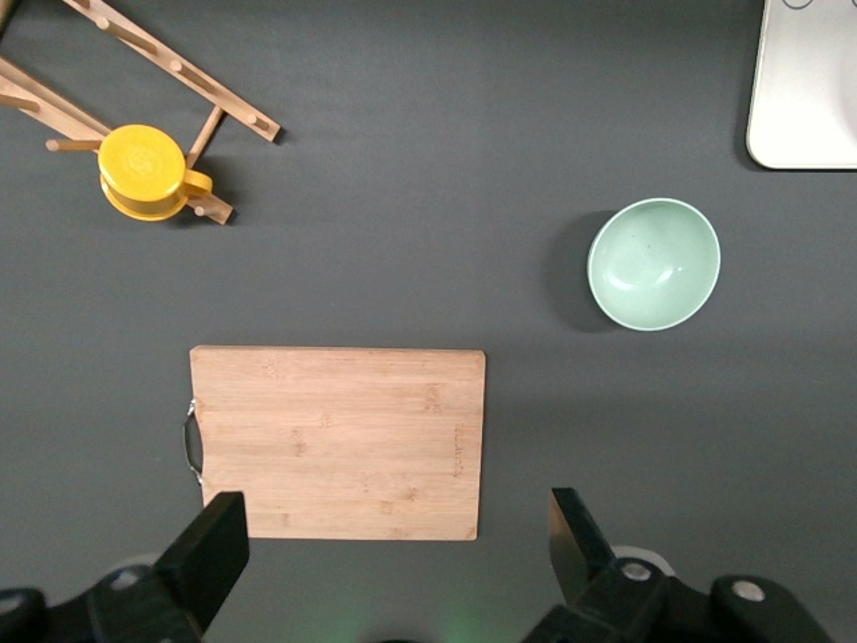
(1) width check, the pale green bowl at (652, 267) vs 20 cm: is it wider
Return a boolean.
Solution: false
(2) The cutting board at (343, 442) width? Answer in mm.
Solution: 324 mm
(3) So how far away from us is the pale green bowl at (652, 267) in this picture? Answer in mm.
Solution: 566 mm
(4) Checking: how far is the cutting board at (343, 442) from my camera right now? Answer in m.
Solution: 0.604 m
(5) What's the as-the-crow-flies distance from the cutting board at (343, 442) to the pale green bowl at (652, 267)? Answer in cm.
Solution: 40.0 cm
